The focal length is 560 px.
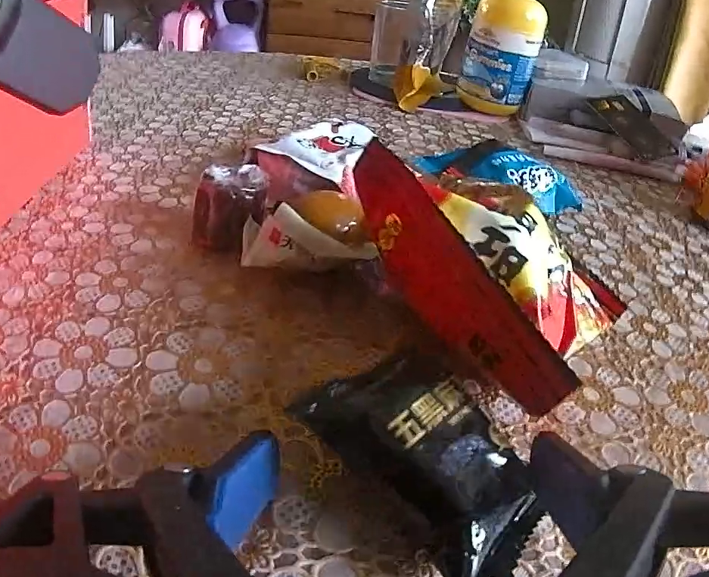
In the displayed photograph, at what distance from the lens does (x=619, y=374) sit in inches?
8.41

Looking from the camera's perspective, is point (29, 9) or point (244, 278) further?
point (244, 278)

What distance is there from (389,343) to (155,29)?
1798 millimetres

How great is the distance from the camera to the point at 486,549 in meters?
0.116

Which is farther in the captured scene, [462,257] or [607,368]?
[607,368]

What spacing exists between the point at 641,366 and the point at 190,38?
66.51 inches

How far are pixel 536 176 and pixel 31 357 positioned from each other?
268mm

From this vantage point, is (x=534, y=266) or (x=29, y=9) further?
(x=534, y=266)

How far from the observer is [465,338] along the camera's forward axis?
177mm

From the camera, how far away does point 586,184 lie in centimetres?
38.1

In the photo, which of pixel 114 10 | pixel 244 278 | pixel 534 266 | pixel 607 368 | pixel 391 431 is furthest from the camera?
pixel 114 10

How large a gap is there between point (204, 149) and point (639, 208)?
301 mm

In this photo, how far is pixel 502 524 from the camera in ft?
0.391

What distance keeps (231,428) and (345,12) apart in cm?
154.2

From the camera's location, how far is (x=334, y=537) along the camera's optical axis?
5.74 inches

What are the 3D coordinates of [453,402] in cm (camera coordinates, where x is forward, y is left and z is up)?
(14.0, -2.5, -2.9)

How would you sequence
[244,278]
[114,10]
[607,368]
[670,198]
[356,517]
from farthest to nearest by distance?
1. [114,10]
2. [670,198]
3. [244,278]
4. [607,368]
5. [356,517]

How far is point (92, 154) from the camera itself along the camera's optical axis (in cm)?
34.1

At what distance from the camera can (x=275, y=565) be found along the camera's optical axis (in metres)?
0.137

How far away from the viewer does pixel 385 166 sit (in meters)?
0.188

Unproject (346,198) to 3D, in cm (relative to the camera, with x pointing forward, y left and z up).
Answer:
(24.2, 0.4, 3.9)

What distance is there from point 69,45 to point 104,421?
4.74 inches

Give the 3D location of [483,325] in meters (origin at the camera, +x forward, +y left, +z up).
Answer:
(0.169, -0.039, -0.011)
